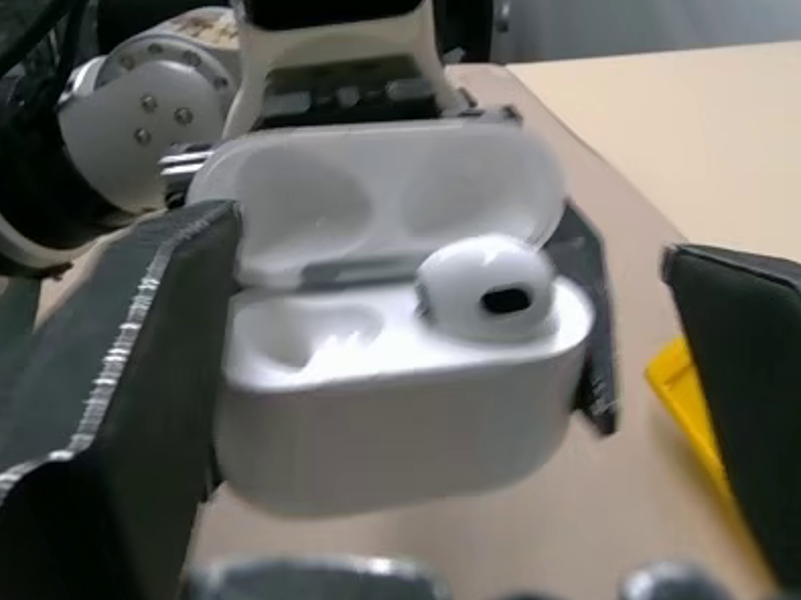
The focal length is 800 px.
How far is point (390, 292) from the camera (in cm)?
11.8
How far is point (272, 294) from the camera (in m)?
0.122
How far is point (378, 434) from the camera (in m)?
0.105
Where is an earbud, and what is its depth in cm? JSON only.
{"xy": [487, 284], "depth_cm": 10.4}
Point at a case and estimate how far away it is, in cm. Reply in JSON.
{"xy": [357, 408], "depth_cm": 10.3}
